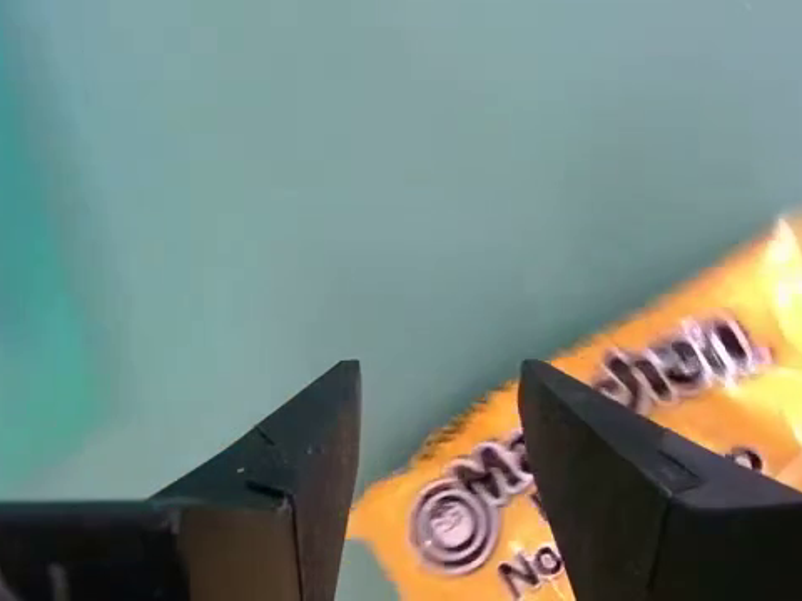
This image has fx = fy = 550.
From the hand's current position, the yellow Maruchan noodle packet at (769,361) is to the right.
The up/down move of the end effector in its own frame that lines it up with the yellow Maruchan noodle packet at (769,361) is 0.2 inches up.
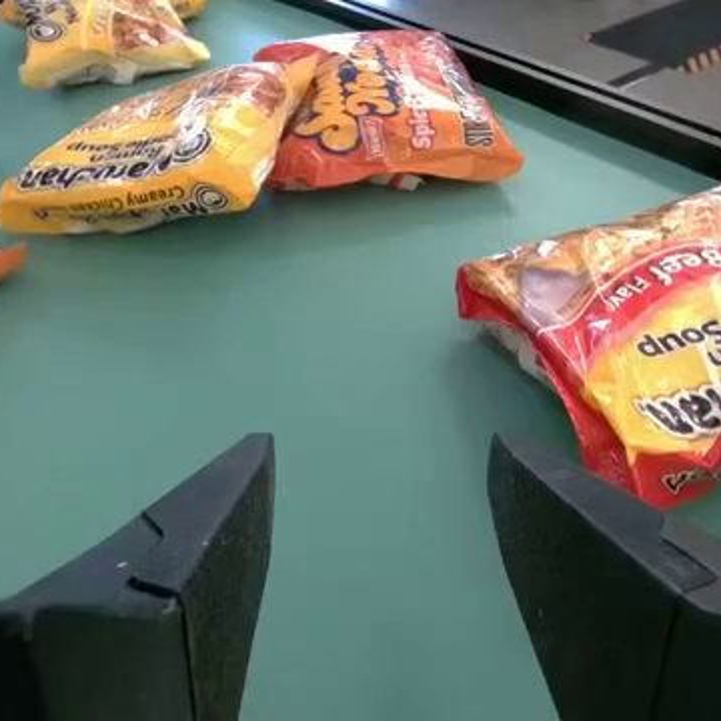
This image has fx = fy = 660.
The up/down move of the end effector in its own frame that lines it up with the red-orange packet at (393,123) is 2.1 inches up.
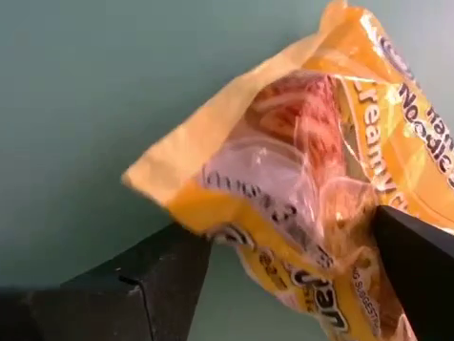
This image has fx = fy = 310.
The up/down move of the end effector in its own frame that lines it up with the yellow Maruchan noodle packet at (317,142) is 1.3 inches up.
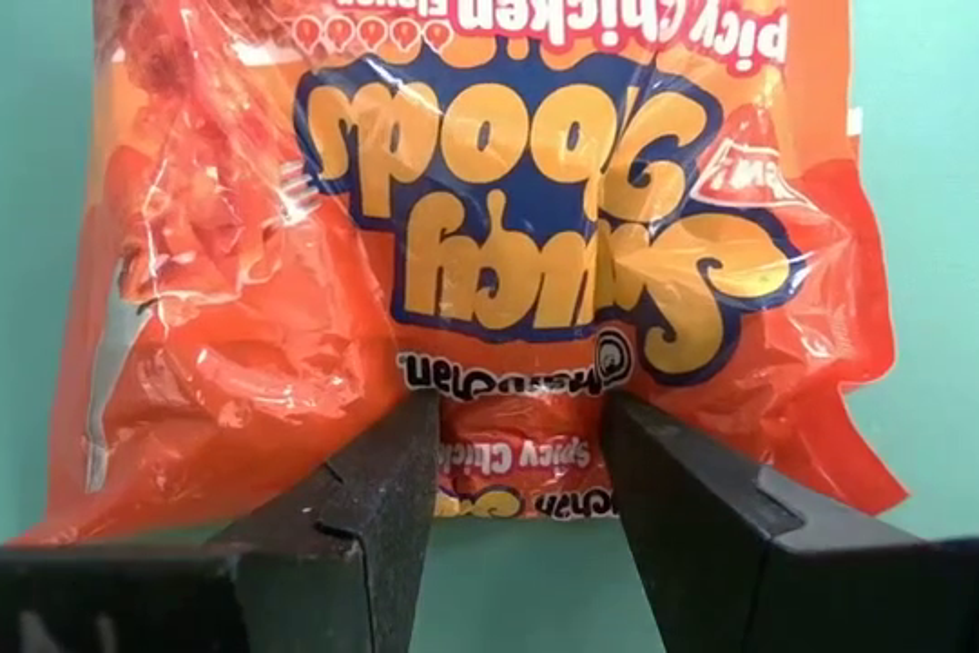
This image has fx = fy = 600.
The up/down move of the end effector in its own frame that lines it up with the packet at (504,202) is 1.6 inches up.
